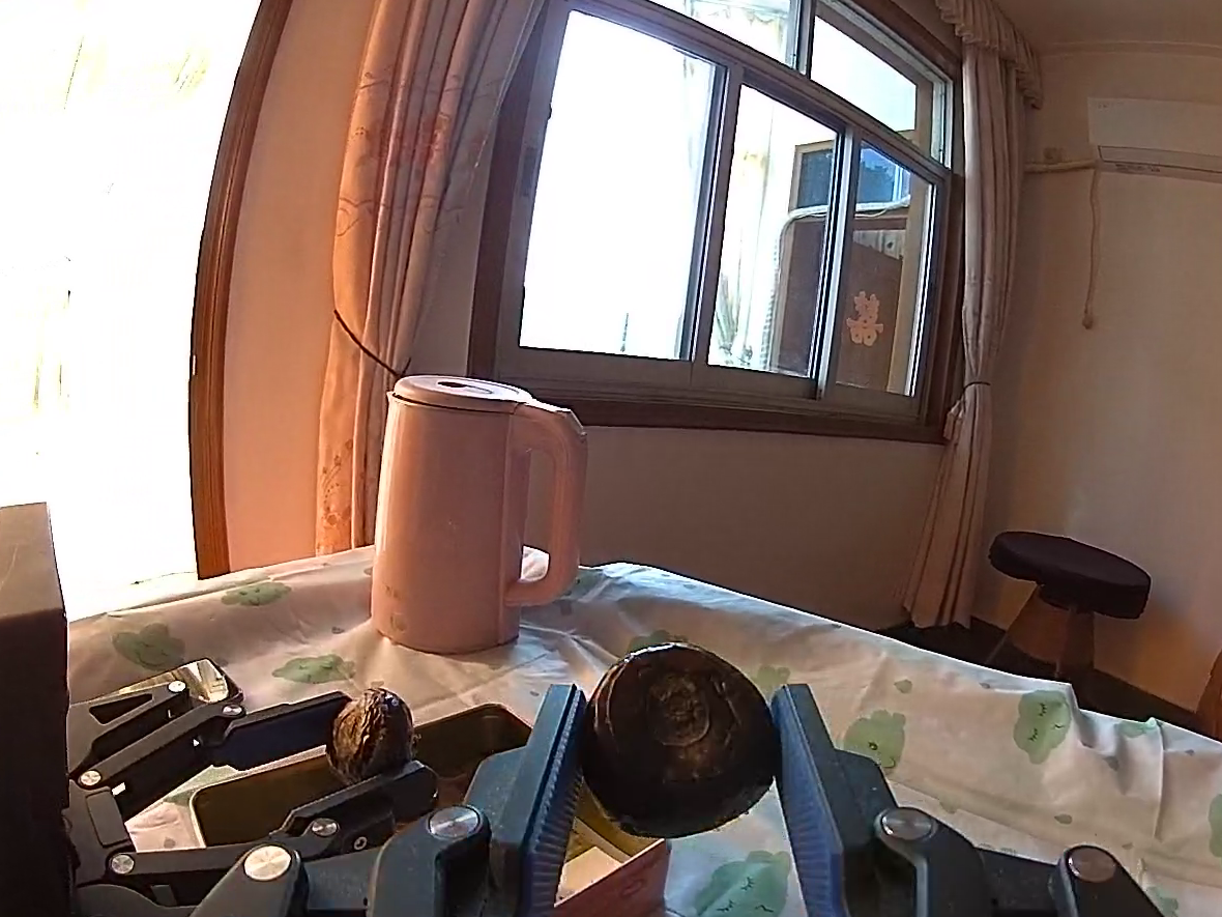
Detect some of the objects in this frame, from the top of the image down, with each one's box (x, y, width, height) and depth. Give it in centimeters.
beige curtain: [904, 46, 118, 580]; 226.6 cm
pink electric kettle: [372, 376, 214, 278]; 48.9 cm
black stool: [986, 532, 165, 151]; 169.7 cm

